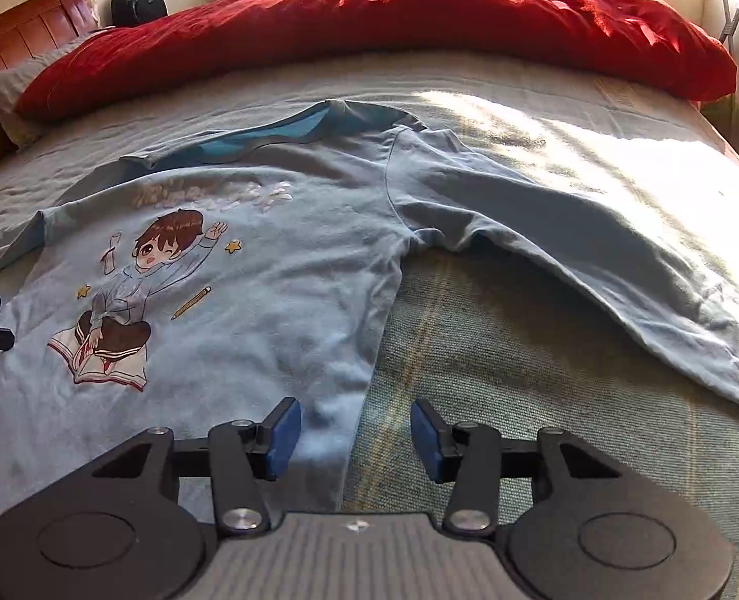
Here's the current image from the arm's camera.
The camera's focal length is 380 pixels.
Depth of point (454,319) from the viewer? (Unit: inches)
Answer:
7.6 in
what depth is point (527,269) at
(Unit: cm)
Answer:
20.7 cm
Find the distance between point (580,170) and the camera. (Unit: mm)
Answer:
286 mm
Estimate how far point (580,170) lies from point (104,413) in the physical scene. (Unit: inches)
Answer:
15.5 in
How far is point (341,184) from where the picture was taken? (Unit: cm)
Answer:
27.1 cm
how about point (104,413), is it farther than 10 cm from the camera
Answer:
yes
